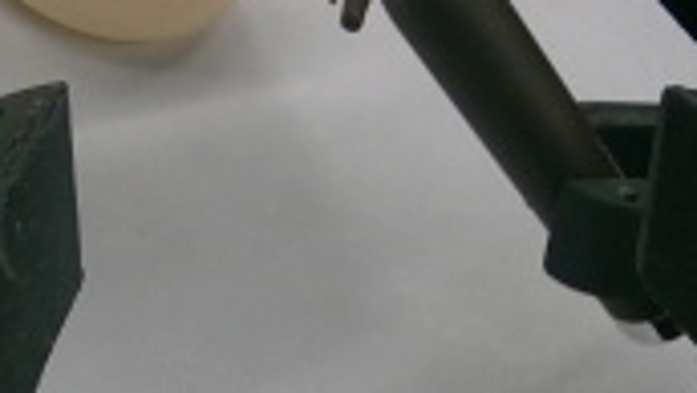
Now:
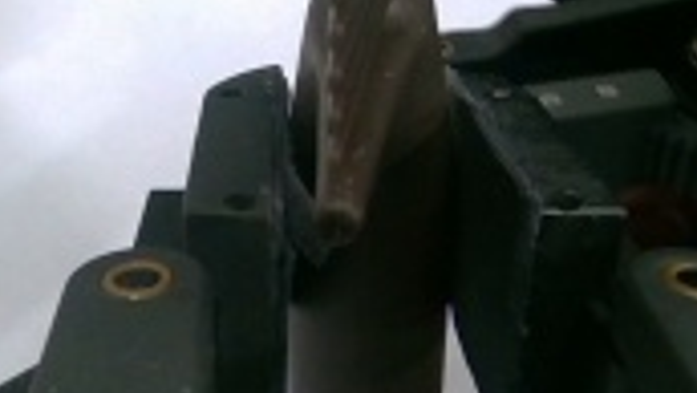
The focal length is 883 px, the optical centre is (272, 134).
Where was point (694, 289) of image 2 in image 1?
on the gripper
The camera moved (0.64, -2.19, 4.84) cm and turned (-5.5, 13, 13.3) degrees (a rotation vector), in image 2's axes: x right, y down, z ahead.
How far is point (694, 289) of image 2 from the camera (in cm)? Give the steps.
Same point in image 1: it moves with the camera, so can't triangulate
Depth by eye ≈ 7.4 cm
